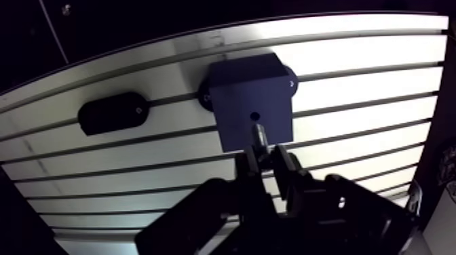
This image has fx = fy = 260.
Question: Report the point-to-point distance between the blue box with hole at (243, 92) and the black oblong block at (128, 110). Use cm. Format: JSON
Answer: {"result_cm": 15.3}

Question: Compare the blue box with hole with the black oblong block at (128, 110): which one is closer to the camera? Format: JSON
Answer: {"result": "blue box with hole"}

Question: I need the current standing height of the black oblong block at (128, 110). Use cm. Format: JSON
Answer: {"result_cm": 2.1}

